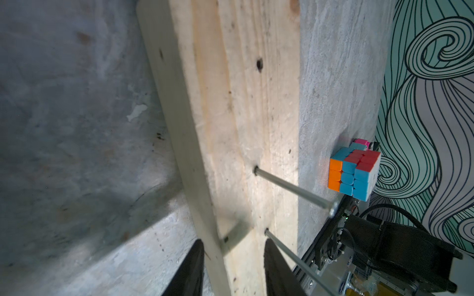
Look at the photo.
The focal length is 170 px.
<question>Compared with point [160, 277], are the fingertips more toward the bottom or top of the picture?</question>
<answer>Top</answer>
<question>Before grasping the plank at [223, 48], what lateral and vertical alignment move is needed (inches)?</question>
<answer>Left: 0.2 inches, up: 3.6 inches</answer>
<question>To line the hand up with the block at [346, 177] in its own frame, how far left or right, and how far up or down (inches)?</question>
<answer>Right: 6.9 inches, down: 2.5 inches</answer>
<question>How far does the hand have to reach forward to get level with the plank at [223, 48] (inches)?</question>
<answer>Approx. 0.5 inches</answer>
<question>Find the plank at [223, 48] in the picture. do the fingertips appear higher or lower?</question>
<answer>Lower</answer>
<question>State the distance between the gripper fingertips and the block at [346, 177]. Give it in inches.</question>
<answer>Approx. 9.4 inches</answer>
